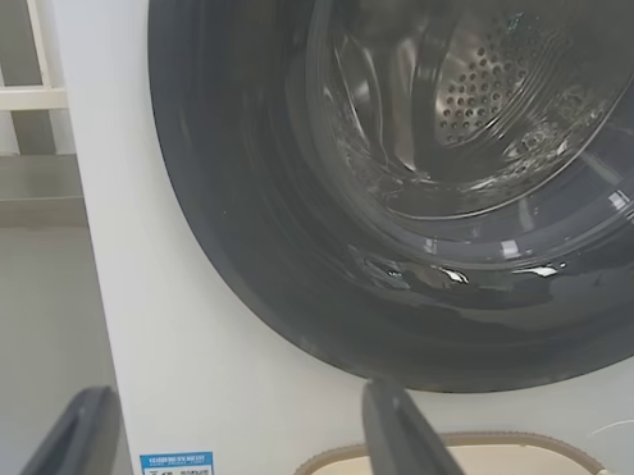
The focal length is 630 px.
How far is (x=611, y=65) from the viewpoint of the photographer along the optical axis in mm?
496

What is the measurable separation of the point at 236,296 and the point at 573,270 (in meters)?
0.255

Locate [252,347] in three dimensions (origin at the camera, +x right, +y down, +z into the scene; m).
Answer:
(-0.052, 0.088, 0.507)

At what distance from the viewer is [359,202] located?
18.52 inches

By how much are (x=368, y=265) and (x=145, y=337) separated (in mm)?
181

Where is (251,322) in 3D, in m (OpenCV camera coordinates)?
(-0.052, 0.066, 0.493)

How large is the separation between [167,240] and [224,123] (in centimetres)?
10.8

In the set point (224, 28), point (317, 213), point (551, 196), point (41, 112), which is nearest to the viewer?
point (224, 28)

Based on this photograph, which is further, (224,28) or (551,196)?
(551,196)

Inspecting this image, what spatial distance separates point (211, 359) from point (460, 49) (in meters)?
0.298

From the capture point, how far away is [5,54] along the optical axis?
1.068 meters

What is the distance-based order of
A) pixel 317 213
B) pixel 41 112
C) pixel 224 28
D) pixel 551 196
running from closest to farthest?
pixel 224 28 < pixel 317 213 < pixel 551 196 < pixel 41 112

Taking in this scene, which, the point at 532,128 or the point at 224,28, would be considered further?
the point at 532,128

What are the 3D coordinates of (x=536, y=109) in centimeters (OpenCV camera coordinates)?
(16.6, -9.7, 51.3)

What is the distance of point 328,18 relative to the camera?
1.328ft

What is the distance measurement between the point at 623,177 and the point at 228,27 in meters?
0.332

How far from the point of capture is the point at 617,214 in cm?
51.4

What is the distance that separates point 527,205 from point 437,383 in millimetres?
160

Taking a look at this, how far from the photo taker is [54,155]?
1223 mm

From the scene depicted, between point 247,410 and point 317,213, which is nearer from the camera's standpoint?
point 317,213

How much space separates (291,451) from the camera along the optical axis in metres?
0.572

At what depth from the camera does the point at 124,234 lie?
0.442 metres

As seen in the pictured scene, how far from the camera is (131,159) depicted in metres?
0.415
